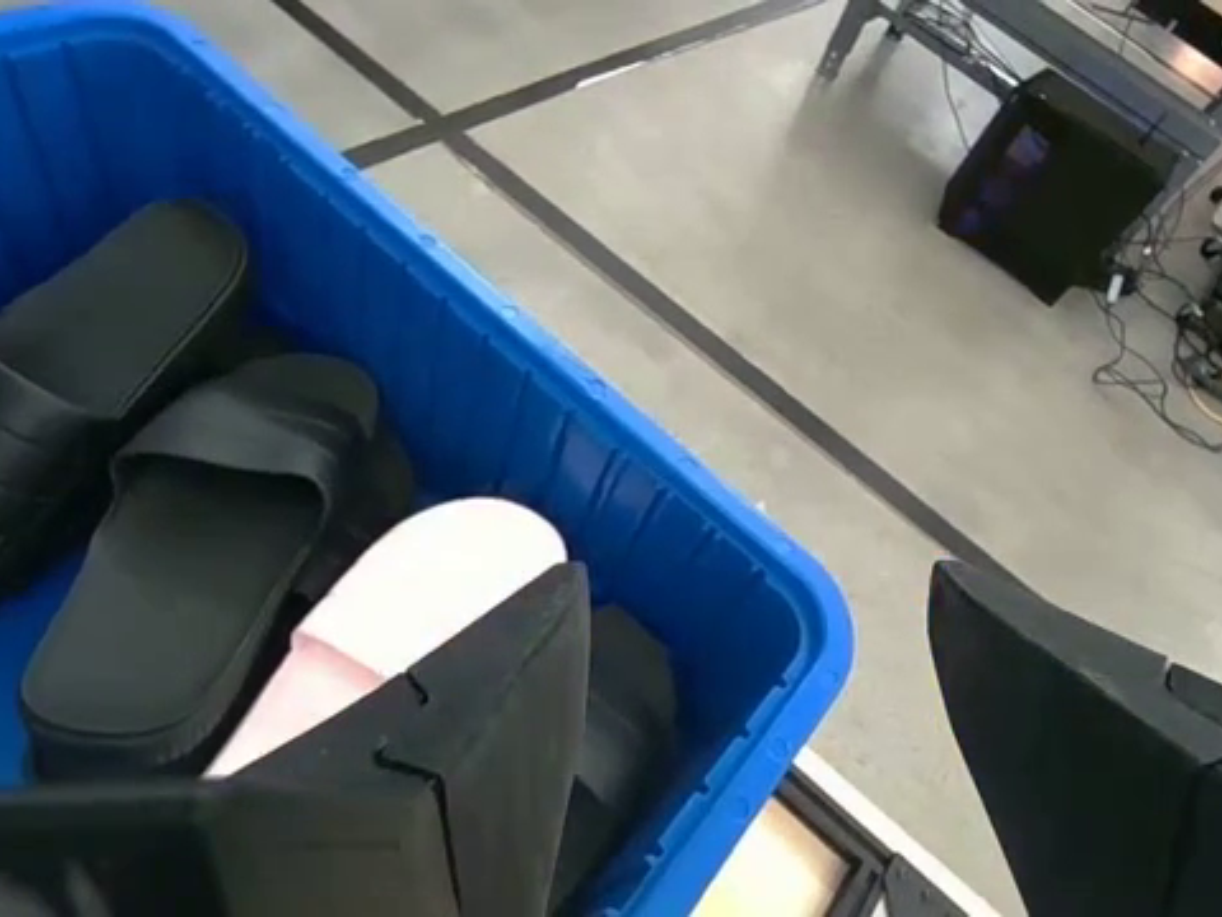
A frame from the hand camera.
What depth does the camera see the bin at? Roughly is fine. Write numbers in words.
forty-nine centimetres
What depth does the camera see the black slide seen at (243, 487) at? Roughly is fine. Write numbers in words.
forty-four centimetres
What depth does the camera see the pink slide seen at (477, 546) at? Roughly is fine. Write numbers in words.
forty-five centimetres
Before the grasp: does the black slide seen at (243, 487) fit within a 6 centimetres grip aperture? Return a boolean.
false
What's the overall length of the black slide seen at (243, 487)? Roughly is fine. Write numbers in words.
twenty-six centimetres
